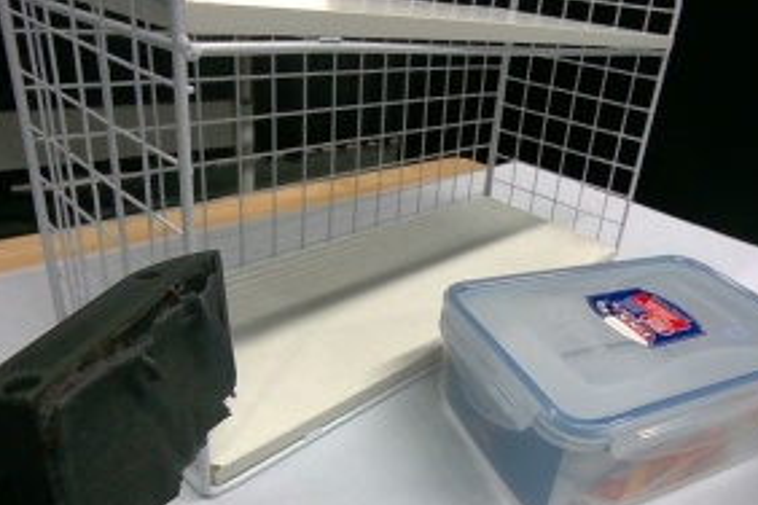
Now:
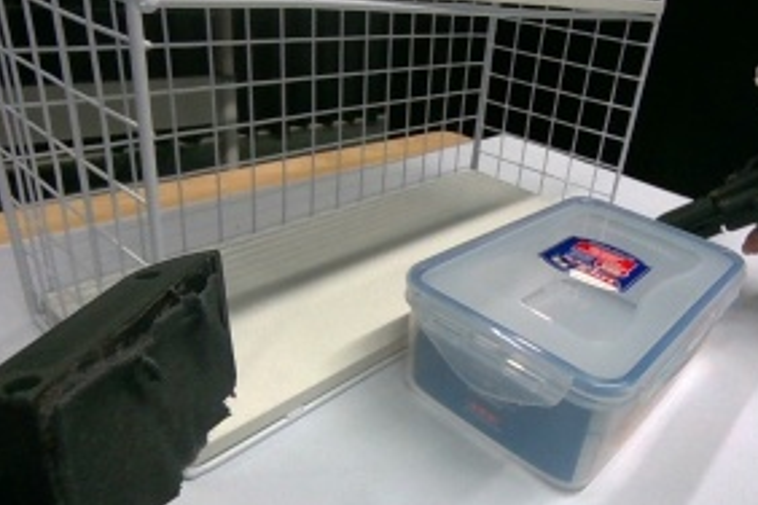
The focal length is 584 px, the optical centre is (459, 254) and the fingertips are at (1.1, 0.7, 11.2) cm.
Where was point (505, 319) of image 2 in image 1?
[511, 345]
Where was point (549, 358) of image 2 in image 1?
[529, 386]
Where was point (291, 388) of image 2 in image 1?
[310, 409]
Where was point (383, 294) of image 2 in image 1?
[399, 318]
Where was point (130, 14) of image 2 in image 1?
[176, 62]
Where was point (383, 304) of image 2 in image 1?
[399, 328]
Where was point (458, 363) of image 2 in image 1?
[465, 380]
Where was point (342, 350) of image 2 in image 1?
[360, 372]
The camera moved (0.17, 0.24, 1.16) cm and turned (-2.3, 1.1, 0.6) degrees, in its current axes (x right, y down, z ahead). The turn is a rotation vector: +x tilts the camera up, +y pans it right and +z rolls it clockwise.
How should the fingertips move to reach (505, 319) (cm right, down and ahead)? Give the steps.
In image 1: (511, 345)
Lens distortion: small
Corrected for the turn = (511, 345) rotated by (2.3, -1.1, -0.6) degrees = (500, 321)
Shift in x = 500 - 505 = -5 px, too small to triangulate
Depth by eye ~ 26.0 cm
Right of the camera = (x - centre x) * depth / focal length = (505 - 459) * 26.0 / 584 = 2.0 cm
Down from the camera = (y - centre y) * depth / focal length = (319 - 254) * 26.0 / 584 = 2.9 cm
Offset = (right, down, depth) - fingertips = (2.0, 2.9, 26.0) - (1.1, 0.7, 11.2) = (0.9, 2.2, 14.8) cm
Would the fingertips close on that exact spot? no
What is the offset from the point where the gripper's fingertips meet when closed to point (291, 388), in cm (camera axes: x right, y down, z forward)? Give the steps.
In image 1: (310, 409)
Lens distortion: small
Corrected for the turn = (310, 409) rotated by (2.3, -1.1, -0.6) degrees = (301, 386)
Shift in x = 301 - 291 = 10 px
Pixels from centre = 301 - 459 = -158 px
Depth = (focal length * move right - pixels from centre * move ahead) / shift = (584 * 0.17 - (-158) * 1.16) / 10 = (99.28 - (-183.28)) / 10 = 282.56 / 10 = 28.3 cm
Right of the camera = (x - centre x) * depth / focal length = (291 - 459) * 28.3 / 584 = -8.1 cm
Down from the camera = (y - centre y) * depth / focal length = (388 - 254) * 28.3 / 584 = 6.5 cm
Offset = (right, down, depth) - fingertips = (-8.1, 6.5, 28.3) - (1.1, 0.7, 11.2) = (-9.2, 5.8, 17.1) cm
Would the fingertips close on that exact spot? no
